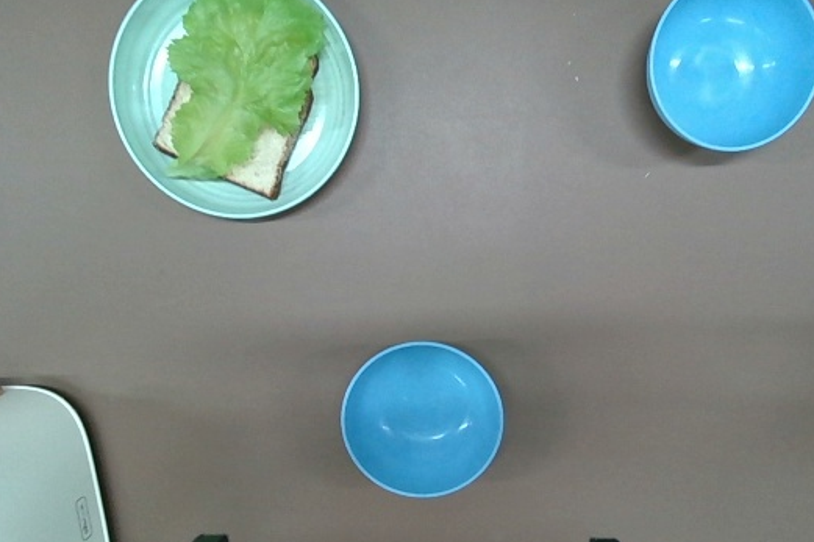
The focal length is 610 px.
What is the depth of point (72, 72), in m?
0.501
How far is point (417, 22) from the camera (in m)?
0.499
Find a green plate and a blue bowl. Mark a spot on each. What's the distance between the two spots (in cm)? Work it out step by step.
Green plate: at (141, 77), depth ≈ 49.3 cm
Blue bowl: at (735, 64), depth ≈ 50.1 cm
Gap in the image plane ≈ 49.1 cm
Depth gap = 50.1 − 49.3 = 0.8 cm
Total distance = √(gap in the image plane² + depth gap²) = √(49.1² + 0.8²) = 49.1 cm
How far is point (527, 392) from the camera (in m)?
0.553
